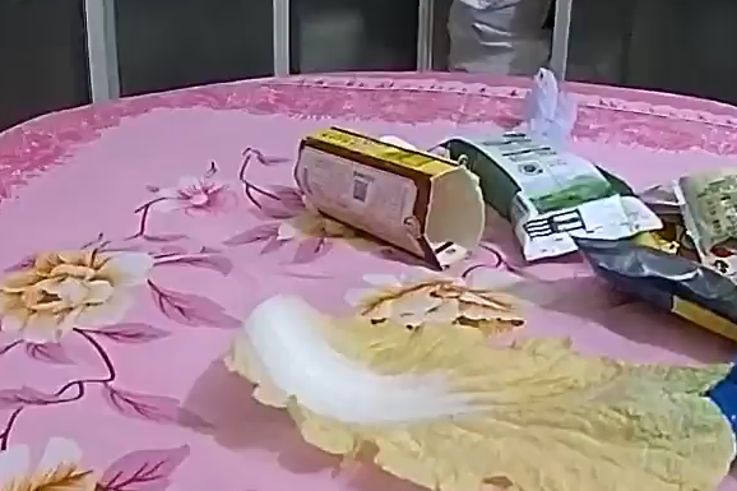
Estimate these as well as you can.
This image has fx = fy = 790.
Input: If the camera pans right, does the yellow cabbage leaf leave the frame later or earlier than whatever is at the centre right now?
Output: later
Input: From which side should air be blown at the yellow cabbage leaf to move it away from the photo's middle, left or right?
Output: left
